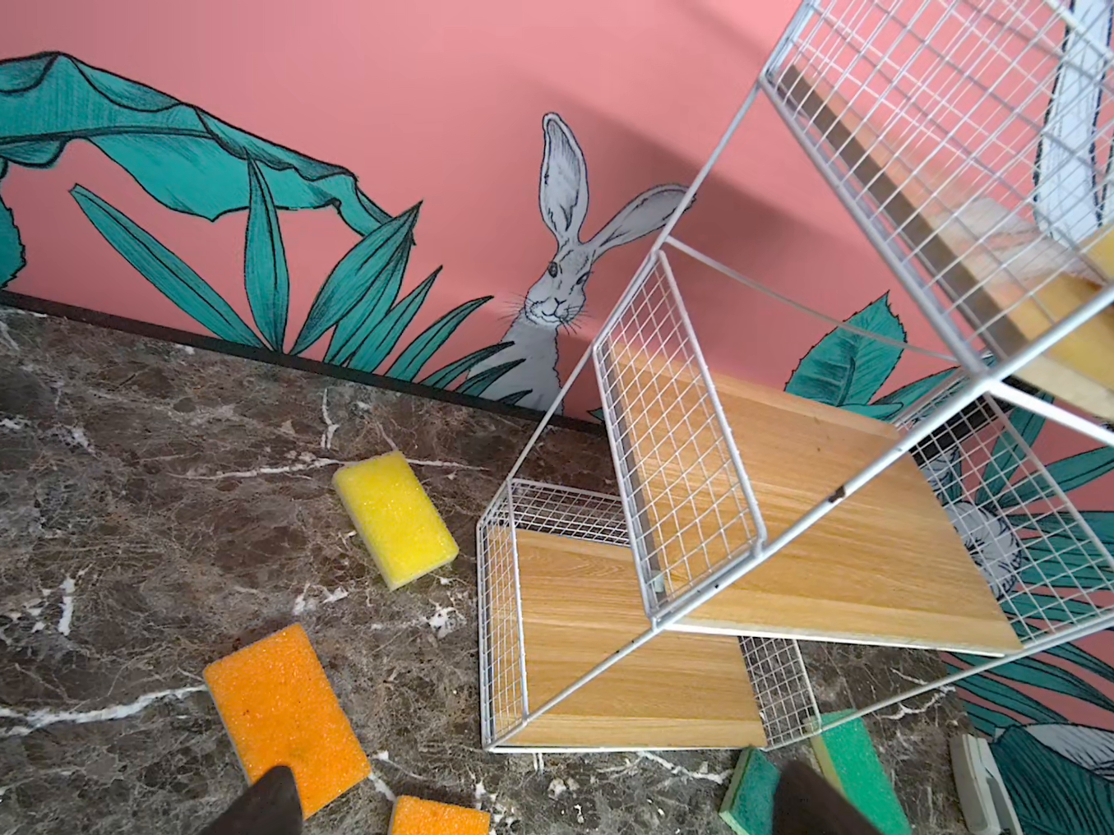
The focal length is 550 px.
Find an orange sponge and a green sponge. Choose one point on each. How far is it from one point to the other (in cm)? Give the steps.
Orange sponge: at (288, 724), depth ~ 38.2 cm
Green sponge: at (847, 758), depth ~ 57.6 cm
Difference in the image plane ~ 50.9 cm
Depth difference = 57.6 - 38.2 = 19.4 cm
Total distance = sqrt(difference in the image plane**2 + depth difference**2) = sqrt(50.9**2 + 19.4**2) = 54.5 cm
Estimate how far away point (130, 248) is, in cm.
48.7
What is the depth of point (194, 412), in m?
0.50
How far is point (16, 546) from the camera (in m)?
0.39
